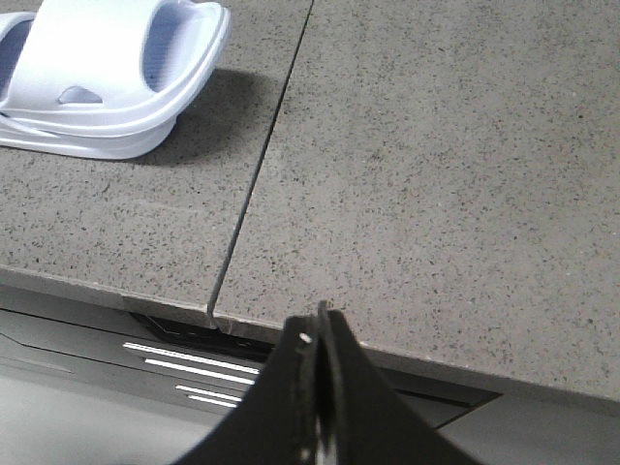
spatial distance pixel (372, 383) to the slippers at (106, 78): 278 millimeters.
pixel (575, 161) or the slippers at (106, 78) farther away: Pixel (575, 161).
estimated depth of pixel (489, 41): 423 millimeters.
